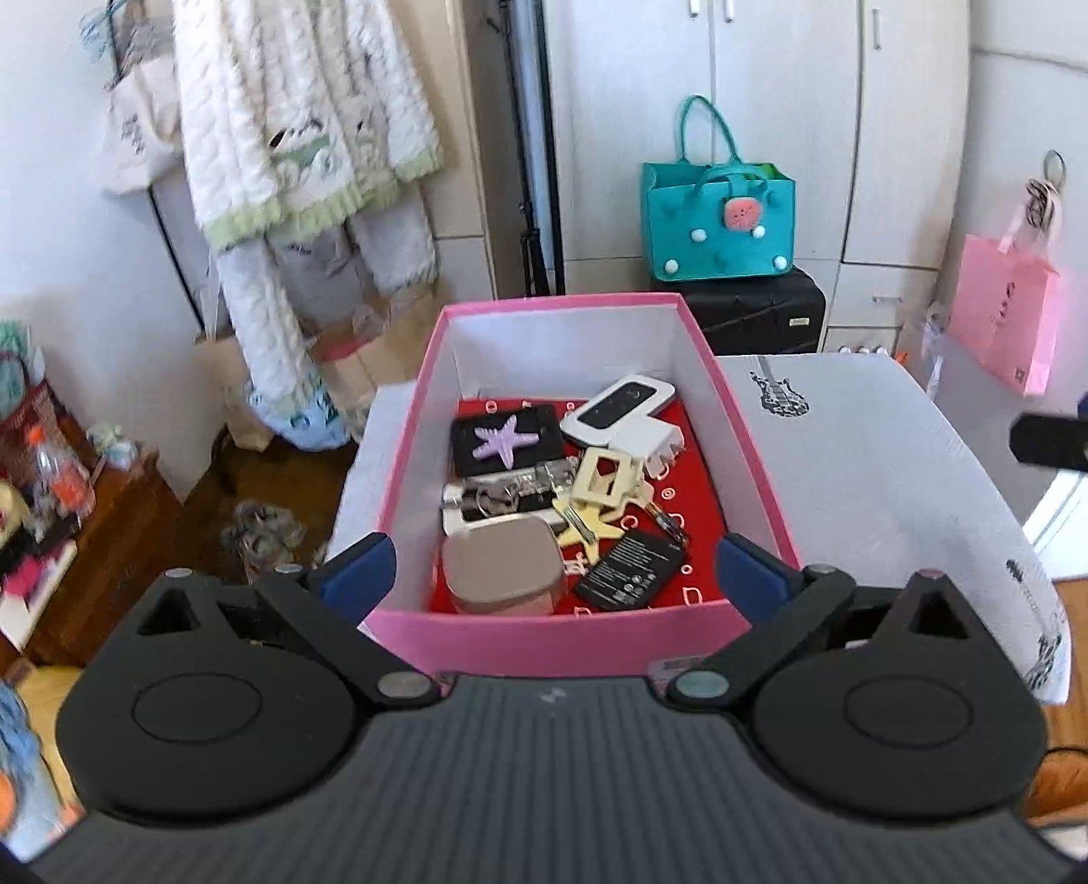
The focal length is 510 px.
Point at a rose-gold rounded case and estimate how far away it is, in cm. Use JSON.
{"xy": [504, 572], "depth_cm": 29.1}
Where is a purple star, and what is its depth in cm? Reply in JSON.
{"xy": [507, 443], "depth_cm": 39.8}
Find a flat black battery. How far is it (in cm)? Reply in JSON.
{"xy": [630, 568], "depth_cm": 30.3}
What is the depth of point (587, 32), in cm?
77.2
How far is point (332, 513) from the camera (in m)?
1.213
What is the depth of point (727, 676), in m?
0.059
